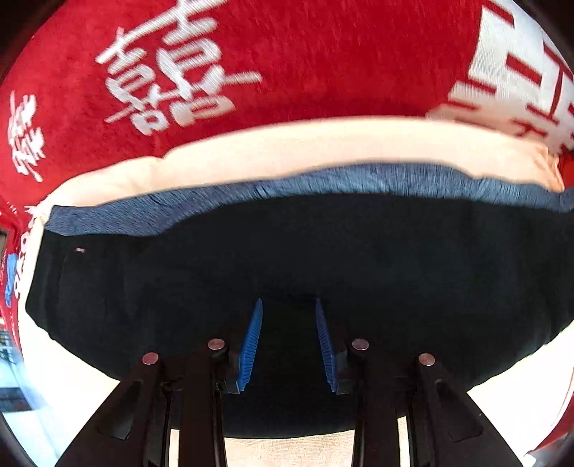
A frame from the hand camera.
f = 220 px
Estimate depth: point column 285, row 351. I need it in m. Estimated at 0.116m.
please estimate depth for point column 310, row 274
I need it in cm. It's roughly 13.6cm from the lens.
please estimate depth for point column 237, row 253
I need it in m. Close to 0.147m.
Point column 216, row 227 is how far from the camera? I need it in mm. Maybe 155mm.
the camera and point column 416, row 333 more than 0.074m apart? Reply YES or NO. YES.
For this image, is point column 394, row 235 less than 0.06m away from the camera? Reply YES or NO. NO.
